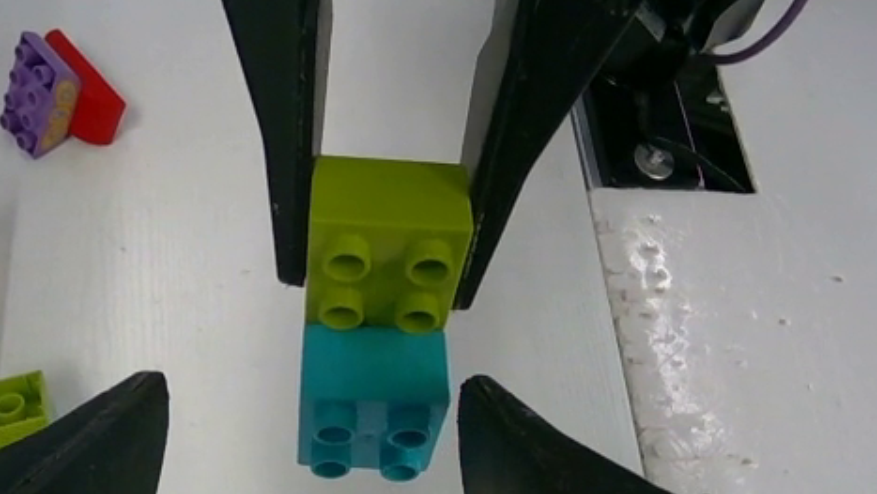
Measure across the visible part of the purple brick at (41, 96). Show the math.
Real size ≈ 3.7 cm
Edge pixels: (8, 89), (74, 104)
Size in the image = √((74 - 8)² + (104 - 89)²) = 68 px
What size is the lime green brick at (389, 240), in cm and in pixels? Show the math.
Real size ≈ 3.4 cm
Edge pixels: (384, 325), (395, 162)
Size in the image = √((395 - 384)² + (325 - 162)²) = 163 px
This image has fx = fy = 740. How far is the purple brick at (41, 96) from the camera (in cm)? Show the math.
Distance = focal length × real size / size in the image = 740 × 3.7 / 68 = 40.3 cm
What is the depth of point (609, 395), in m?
0.423
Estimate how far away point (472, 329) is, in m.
0.422
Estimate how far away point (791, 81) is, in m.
0.545
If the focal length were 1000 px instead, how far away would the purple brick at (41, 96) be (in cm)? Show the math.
Distance = focal length × real size / size in the image = 1000 × 3.7 / 68 = 54.4 cm
